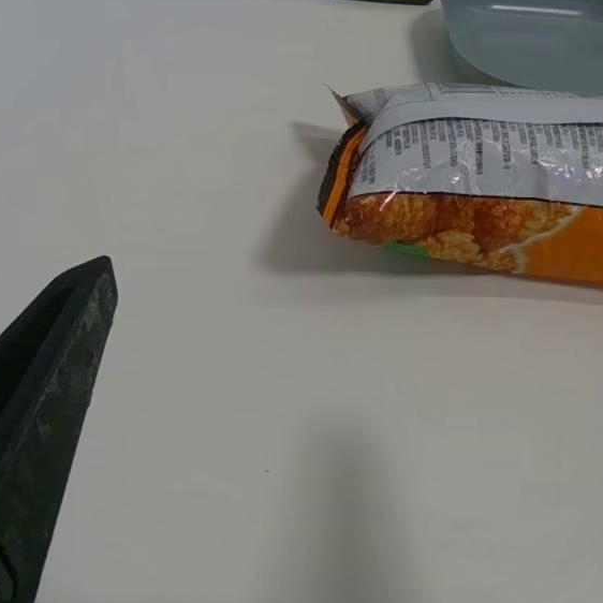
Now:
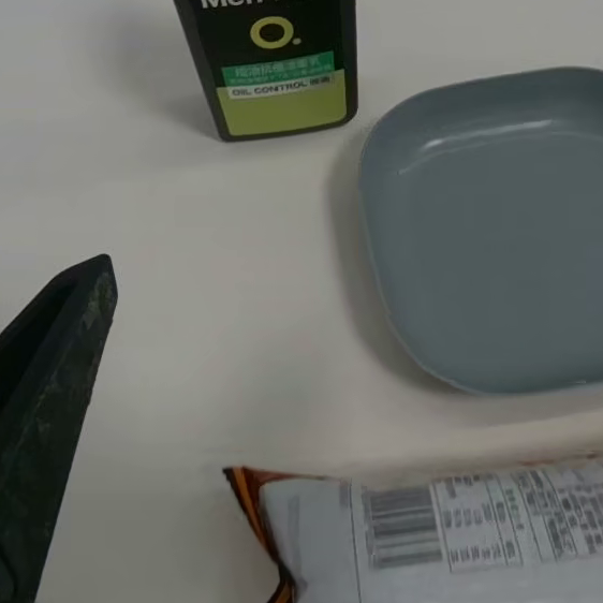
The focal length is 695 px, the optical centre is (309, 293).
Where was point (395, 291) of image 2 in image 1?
[456, 64]
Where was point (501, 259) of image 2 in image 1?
[537, 68]
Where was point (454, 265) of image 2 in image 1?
[501, 65]
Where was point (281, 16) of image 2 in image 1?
out of view
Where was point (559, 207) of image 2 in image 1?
[582, 54]
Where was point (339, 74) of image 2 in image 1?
out of view
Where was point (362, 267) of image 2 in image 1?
[430, 63]
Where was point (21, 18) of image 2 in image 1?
out of view
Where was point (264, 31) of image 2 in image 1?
out of view
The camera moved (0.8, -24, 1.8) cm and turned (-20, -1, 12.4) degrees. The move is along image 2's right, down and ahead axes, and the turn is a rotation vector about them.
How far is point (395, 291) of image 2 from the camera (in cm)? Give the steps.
Match in image 1: (456, 64)
Lens distortion: small
Corrected for the turn = (456, 64) rotated by (20, 1, -12.4) degrees = (408, -291)
Shift in y = -291 - 291 = -582 px
Pixels from centre = -291 - 293 = -584 px
Depth = (focal length * move down - pixels from centre * move ahead) / shift = (695 * (-24) - (-584) * 1.8) / (-582) = (-16680 - (-1051.2)) / (-582) = -15628.8 / (-582) = 26.9 cm
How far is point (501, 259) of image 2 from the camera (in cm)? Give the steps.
Match in image 1: (537, 68)
Lens distortion: small
Corrected for the turn = (537, 68) rotated by (20, 1, -12.4) degrees = (507, -311)
Shift in y = -311 - 259 = -570 px
Pixels from centre = -311 - 293 = -604 px
Depth = (focal length * move down - pixels from centre * move ahead) / shift = (695 * (-24) - (-604) * 1.8) / (-570) = (-16680 - (-1087.2)) / (-570) = -15592.8 / (-570) = 27.4 cm
